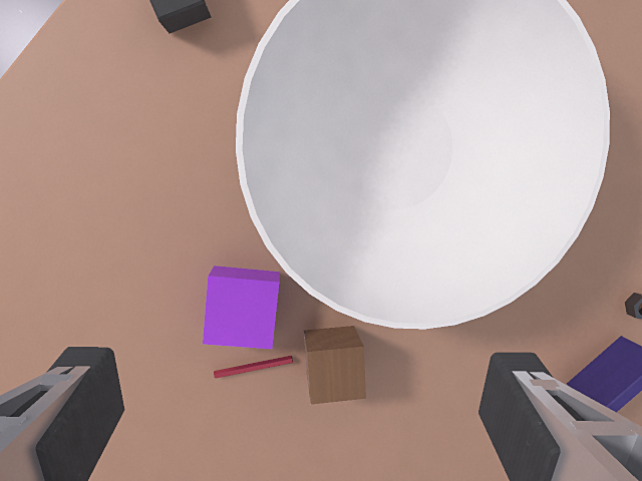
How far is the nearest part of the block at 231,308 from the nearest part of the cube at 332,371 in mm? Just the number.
20

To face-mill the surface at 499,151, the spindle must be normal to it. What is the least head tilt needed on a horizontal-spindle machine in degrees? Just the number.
49

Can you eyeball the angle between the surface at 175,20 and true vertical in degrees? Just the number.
1

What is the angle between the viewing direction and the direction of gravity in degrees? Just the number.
12

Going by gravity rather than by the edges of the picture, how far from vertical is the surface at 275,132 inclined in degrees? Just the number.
34

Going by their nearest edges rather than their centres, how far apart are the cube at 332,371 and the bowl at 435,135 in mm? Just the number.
33

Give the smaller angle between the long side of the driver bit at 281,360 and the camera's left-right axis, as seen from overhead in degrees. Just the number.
10

